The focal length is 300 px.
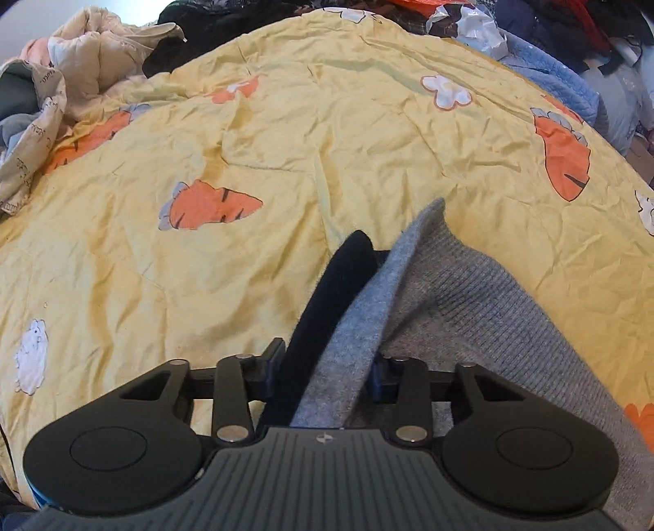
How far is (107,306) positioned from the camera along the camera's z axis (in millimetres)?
191

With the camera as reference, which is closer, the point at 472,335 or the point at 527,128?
the point at 472,335

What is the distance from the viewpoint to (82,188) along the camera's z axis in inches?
10.00

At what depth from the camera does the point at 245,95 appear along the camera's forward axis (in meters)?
0.296

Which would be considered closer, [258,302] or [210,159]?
[258,302]

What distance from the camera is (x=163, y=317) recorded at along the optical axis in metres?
0.187

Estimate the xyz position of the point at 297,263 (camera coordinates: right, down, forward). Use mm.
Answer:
(-17, -6, 201)

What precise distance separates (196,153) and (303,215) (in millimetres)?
134

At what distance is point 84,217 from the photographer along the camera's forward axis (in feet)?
0.766

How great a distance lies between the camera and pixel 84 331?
0.597 ft

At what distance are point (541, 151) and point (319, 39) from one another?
1.048 feet

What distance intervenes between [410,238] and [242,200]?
135 millimetres

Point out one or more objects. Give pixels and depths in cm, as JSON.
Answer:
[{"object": "blue blanket", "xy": [551, 82], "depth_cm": 35.8}]

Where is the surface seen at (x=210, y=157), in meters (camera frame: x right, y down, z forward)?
(-0.103, -0.107, 0.252)

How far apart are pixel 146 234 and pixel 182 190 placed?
49 millimetres

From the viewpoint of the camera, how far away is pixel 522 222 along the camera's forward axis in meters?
0.214

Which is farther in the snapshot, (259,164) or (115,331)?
(259,164)

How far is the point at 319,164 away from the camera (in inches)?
9.38
